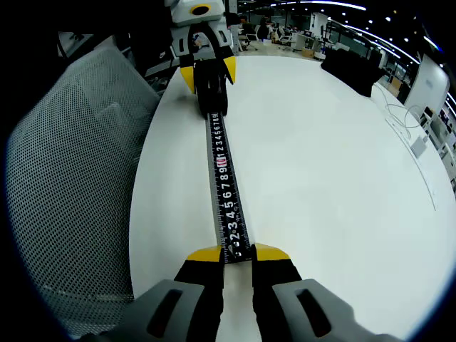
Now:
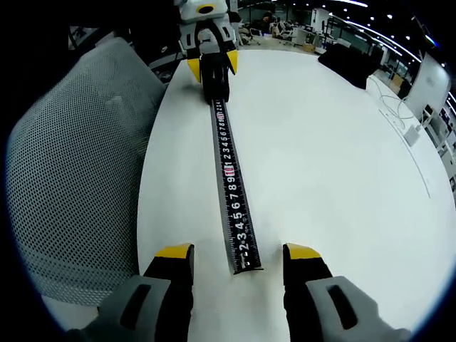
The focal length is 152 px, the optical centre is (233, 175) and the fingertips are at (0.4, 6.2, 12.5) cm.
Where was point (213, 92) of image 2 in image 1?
[209, 103]
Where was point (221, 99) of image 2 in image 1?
[219, 112]
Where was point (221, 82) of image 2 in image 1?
[218, 92]
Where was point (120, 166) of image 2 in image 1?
[113, 178]
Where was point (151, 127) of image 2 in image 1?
[143, 139]
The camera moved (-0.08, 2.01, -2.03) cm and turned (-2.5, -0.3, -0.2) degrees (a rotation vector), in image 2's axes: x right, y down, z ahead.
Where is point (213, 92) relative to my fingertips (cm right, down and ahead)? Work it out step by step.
Match in image 1: (209, 103)
Lens distortion: too large to triangulate
Depth: about 22.7 cm
Right of the camera: about -3.5 cm
Down from the camera: about -13.9 cm
Offset = (right, down, depth) - fingertips = (-3.5, -13.9, 22.7) - (0.4, 6.2, 12.5) = (-3.9, -20.1, 10.2) cm
Between the fingers? no
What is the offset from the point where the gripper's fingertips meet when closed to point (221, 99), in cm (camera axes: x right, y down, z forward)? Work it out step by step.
Match in image 1: (219, 112)
Lens distortion: small
Corrected for the turn = (219, 112) rotated by (2.5, 0.3, 0.2) degrees = (220, 104)
Disparity in y = 104 - 99 = 5 px, too small to triangulate
Depth: about 23.7 cm
Right of the camera: about -2.1 cm
Down from the camera: about -13.0 cm
Offset = (right, down, depth) - fingertips = (-2.1, -13.0, 23.7) - (0.4, 6.2, 12.5) = (-2.5, -19.2, 11.2) cm
Between the fingers? no
